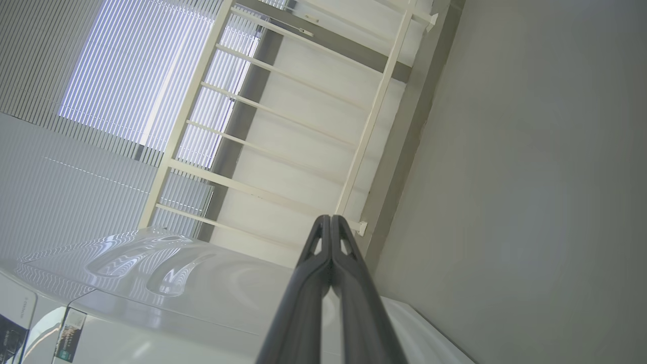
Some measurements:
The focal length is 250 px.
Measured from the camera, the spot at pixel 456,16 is 112.7 cm away.
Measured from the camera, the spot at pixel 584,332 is 36.3 cm away.
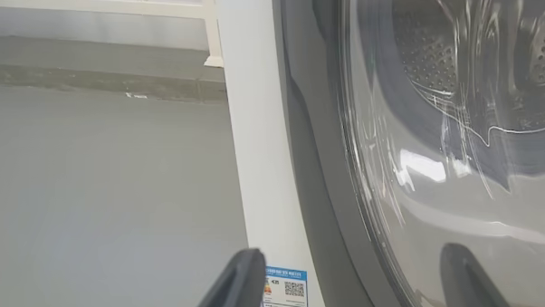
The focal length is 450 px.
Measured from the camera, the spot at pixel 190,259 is 77.2 cm away.
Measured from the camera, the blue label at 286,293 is 58.8 cm away.
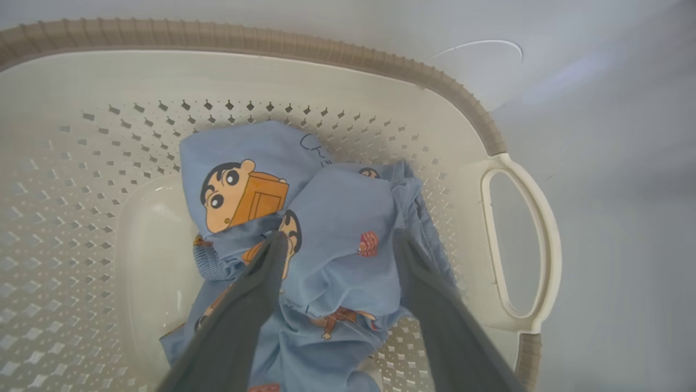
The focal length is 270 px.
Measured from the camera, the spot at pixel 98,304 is 19.3 cm away.
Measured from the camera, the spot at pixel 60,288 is 17.4 cm away.
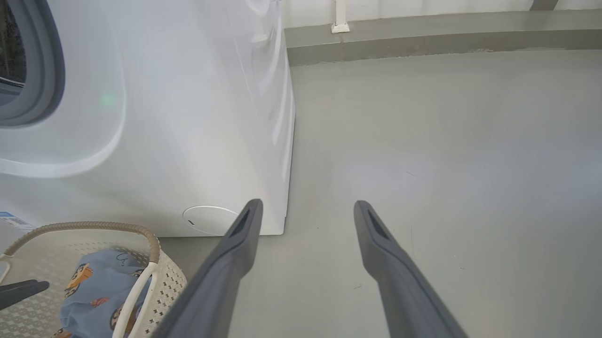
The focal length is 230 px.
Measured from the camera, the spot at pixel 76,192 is 33.6 cm away.
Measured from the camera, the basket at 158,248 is 30.5 cm away.
